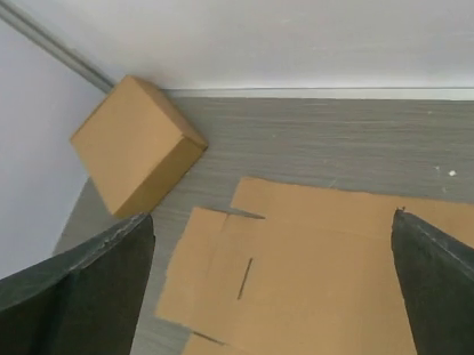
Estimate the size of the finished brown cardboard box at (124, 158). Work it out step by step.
True span ~ 20.3 cm
Endpoints: (97, 189), (173, 105)
Apparent span = sqrt((173 - 97)**2 + (189 - 105)**2) = 113 px
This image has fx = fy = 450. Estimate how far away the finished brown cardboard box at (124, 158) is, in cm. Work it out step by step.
Depth = focal length * true span / apparent span = 450 * 20.3 / 113 = 80.8 cm
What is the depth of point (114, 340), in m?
0.115
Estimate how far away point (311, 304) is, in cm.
57.3
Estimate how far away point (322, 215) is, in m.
0.621
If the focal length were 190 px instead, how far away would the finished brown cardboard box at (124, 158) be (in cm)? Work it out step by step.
Depth = focal length * true span / apparent span = 190 * 20.3 / 113 = 34.1 cm
